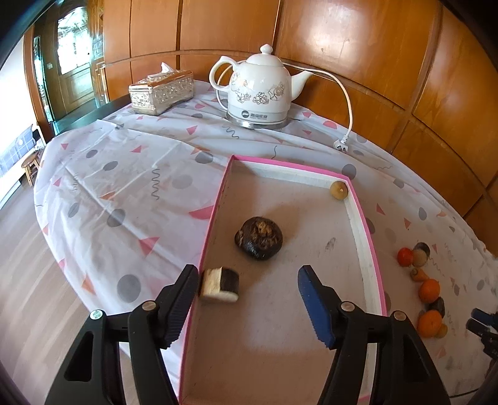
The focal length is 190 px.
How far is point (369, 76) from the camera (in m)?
0.292
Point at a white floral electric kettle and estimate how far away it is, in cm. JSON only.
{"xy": [259, 90], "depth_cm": 32.5}
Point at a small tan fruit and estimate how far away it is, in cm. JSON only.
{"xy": [339, 190], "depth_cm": 26.0}
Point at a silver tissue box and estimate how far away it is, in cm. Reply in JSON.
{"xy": [162, 92], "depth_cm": 38.5}
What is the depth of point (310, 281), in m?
0.089
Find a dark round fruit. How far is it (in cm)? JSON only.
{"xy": [259, 238], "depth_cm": 18.7}
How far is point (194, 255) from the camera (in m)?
0.195
